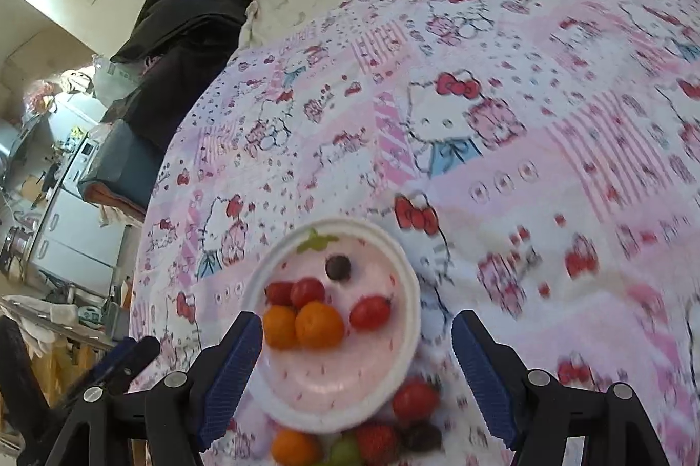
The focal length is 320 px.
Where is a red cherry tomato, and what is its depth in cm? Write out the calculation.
Location: (370, 312)
Opposite edges: (350, 313), (390, 313)
Size in the image = 390 - 350 = 40 px
Real size ≈ 3.3 cm
Depth = focal length × real size / size in the image = 320 × 3.3 / 40 = 26.4 cm
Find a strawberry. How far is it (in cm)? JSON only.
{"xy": [376, 439], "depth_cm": 19.1}
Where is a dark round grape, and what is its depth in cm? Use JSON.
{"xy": [339, 266], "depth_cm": 28.8}
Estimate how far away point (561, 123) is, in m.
0.212
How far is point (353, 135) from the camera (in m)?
0.358
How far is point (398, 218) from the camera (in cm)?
27.4
